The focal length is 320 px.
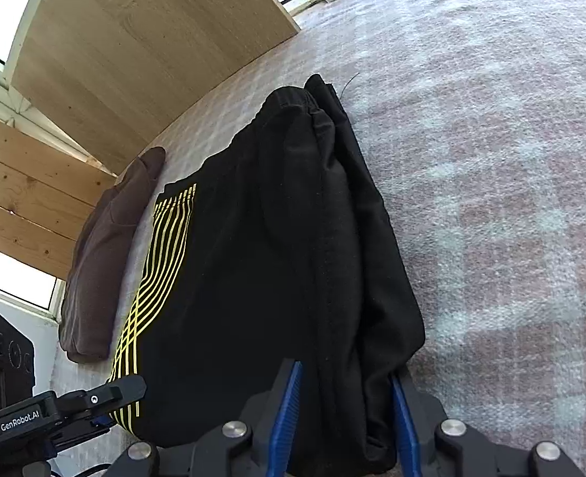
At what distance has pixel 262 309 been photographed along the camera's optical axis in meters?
0.169

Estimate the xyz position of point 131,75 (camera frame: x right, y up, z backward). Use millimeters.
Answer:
(-296, 297, -477)

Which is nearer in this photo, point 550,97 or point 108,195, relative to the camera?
point 550,97

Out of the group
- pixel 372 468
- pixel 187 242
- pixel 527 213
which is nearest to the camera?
pixel 372 468

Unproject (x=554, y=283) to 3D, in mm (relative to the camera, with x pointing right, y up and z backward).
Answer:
(104, -15, -98)

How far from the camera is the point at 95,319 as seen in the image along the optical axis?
321 millimetres

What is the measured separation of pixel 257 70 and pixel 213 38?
0.110m

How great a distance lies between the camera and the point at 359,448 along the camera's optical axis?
90 millimetres

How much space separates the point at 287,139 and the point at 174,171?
26.4 centimetres

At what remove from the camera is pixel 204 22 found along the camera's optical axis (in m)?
0.396

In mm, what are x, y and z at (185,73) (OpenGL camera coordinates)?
(-187, 278, -474)

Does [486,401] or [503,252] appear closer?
[486,401]

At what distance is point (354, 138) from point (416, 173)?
0.046m

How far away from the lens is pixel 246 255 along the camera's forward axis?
193mm

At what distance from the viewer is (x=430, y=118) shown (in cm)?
17.7

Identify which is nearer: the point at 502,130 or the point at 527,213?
the point at 527,213

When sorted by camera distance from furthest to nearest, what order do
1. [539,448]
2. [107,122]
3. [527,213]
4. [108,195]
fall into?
[107,122] > [108,195] > [527,213] > [539,448]

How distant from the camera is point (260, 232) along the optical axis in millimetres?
191

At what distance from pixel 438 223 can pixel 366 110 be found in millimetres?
112

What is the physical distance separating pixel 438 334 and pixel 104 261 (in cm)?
37.6

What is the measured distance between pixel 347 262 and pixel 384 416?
61mm

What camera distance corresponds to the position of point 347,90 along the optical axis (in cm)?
24.2

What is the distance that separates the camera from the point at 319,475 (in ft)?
0.352
